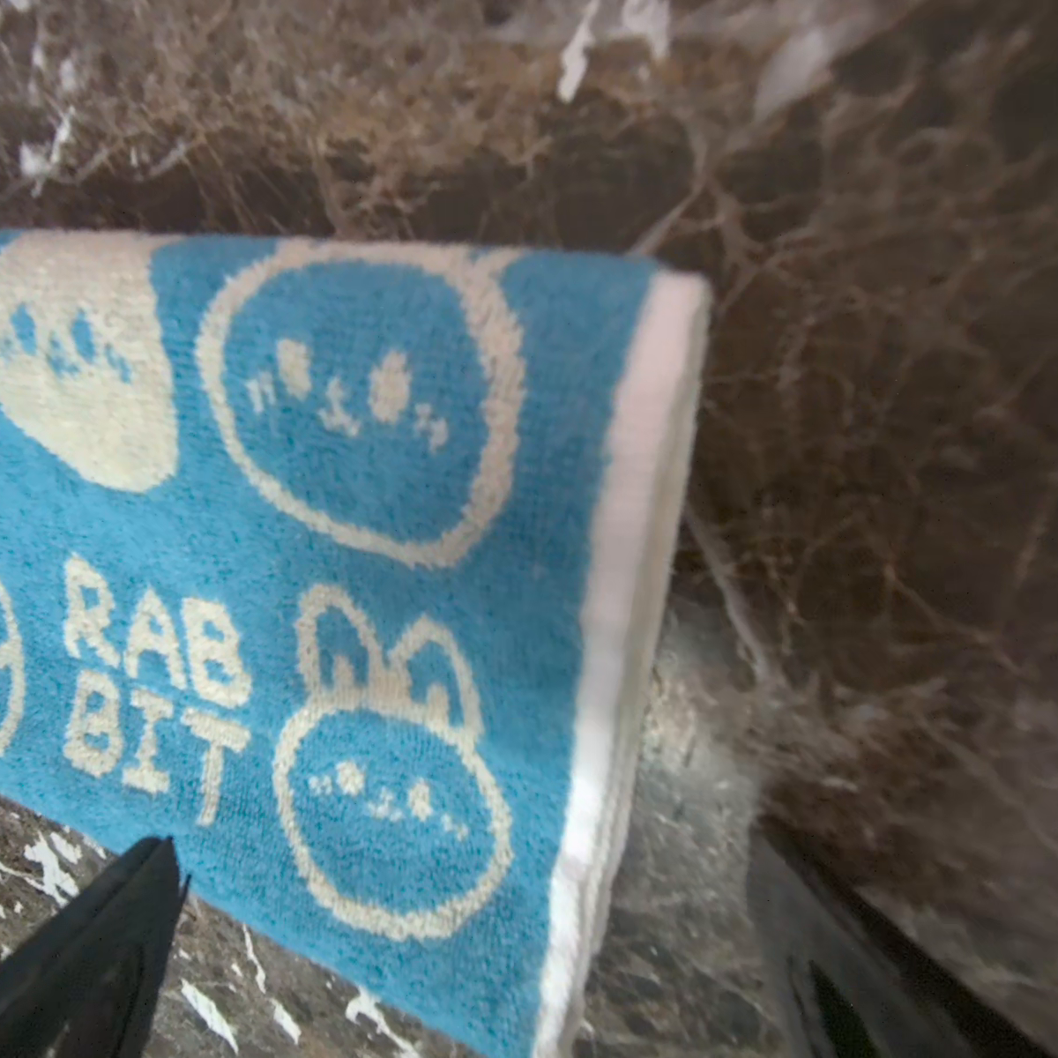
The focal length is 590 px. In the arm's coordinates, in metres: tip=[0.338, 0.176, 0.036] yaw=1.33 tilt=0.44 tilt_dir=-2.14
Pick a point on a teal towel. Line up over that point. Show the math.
Teal towel: pixel (259, 478)
Spot straight below the gripper: (477, 825)
Error right in the picture ≈ -0.036 m
Error up in the picture ≈ 0.055 m
Picture right, in the arm's axes = (cos(yaw), sin(yaw)) = (cos(1.33), sin(1.33)) = (0.238, 0.971)
Picture up, in the arm's axes = (-sin(yaw), cos(yaw)) = (-0.971, 0.238)
Move = error right × picture right + error up × picture up = -0.036 × (0.238, 0.971) + 0.055 × (-0.971, 0.238) = (-0.062, -0.022) m
New position = tip + move = (0.338, 0.176) + (-0.062, -0.022) = (0.276, 0.154) m
Distance to move = √((-0.062)² + (-0.022)²) = 0.066 m
Lined up before the move (within 0.02 m)? 0.066 ≥ 0.02, so no
